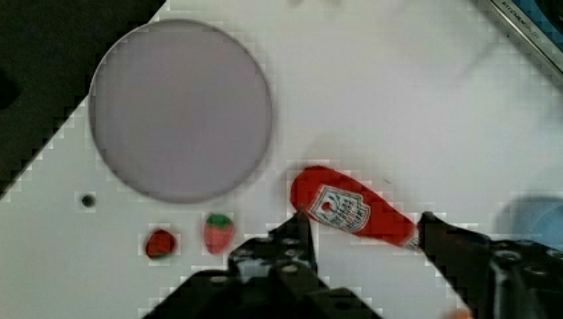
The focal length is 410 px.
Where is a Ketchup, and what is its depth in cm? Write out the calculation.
Position in the image: (352, 213)
Opposite edges: (346, 231), (368, 187)
Apparent span = √((368 − 346)² + (231 − 187)²) = 49 px
Actual span ≈ 6.8 cm
Distance = focal length × actual span / apparent span = 410 × 6.8 / 49 = 56.9 cm
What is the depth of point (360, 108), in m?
0.601
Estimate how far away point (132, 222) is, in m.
0.580
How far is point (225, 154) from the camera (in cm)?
58.0
